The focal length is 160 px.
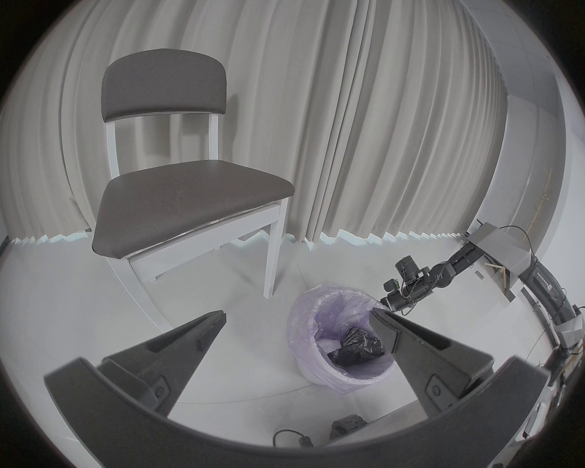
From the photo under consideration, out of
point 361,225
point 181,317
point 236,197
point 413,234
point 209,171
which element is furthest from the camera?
point 413,234

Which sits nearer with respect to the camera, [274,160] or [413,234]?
[274,160]

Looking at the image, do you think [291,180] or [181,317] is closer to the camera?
[181,317]

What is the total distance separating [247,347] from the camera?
417 mm

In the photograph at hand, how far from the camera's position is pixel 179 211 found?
17.7 cm

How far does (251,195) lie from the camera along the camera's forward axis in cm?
26.5

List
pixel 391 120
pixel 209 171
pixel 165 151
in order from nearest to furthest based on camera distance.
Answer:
1. pixel 209 171
2. pixel 165 151
3. pixel 391 120

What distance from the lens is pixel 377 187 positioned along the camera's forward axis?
85.5cm

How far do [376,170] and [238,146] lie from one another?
2.459 ft

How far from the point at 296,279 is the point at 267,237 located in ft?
1.068

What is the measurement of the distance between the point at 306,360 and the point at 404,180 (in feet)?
3.598

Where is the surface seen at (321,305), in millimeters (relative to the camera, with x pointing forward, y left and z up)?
(344, -67, -162)

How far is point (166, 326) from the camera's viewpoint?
0.230 metres

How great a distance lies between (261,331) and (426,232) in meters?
1.784

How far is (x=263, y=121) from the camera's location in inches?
21.18

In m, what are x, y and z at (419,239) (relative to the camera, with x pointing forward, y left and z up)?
(1.357, -1.318, -0.040)

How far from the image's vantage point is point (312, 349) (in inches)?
10.03

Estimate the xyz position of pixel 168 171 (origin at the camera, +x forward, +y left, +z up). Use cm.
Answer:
(30.8, 30.5, 15.5)

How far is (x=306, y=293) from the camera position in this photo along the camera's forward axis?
1.282 feet

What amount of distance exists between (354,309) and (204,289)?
541 mm

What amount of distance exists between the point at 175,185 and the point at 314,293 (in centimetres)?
38.3

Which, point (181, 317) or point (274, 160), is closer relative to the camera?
point (181, 317)

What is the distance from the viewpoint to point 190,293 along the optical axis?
20.58 inches
